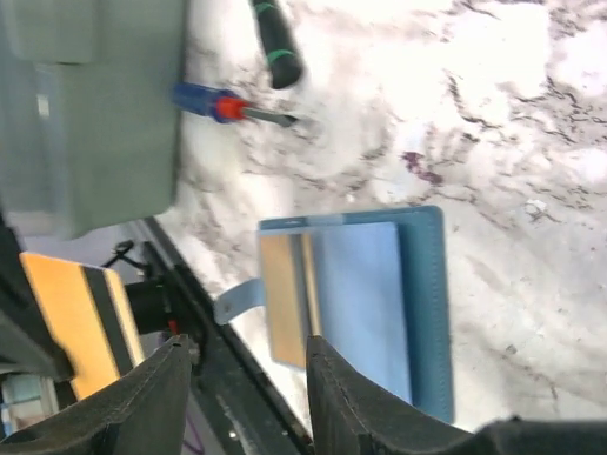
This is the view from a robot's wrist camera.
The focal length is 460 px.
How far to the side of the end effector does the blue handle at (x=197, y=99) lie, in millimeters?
For the blue handle at (x=197, y=99): 45 millimeters to the left.
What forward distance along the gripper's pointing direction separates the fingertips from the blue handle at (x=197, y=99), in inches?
Approximately 10.1 inches.
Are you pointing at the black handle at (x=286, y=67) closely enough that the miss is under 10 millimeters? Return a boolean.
False
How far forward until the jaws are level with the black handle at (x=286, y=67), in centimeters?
17.9 centimeters or so.
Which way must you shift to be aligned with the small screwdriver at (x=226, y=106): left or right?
That's left.
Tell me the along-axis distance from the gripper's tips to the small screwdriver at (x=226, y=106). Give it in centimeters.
21.8 centimeters forward.
